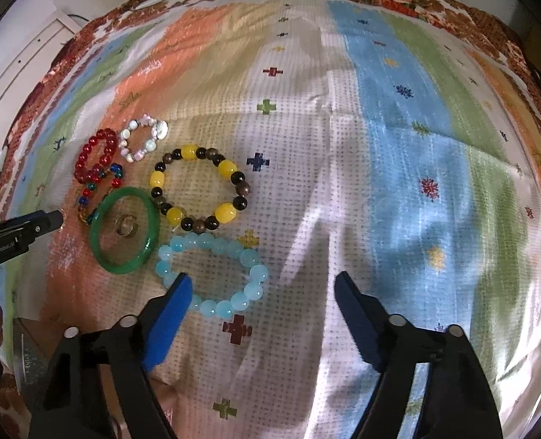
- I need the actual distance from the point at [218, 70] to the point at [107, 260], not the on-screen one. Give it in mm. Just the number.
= 229
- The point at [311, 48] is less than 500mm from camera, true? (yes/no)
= yes
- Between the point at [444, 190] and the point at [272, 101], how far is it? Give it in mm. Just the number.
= 170
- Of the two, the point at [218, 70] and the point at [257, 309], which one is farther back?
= point at [218, 70]
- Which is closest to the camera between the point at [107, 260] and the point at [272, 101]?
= point at [107, 260]
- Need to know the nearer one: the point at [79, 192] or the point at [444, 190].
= point at [444, 190]
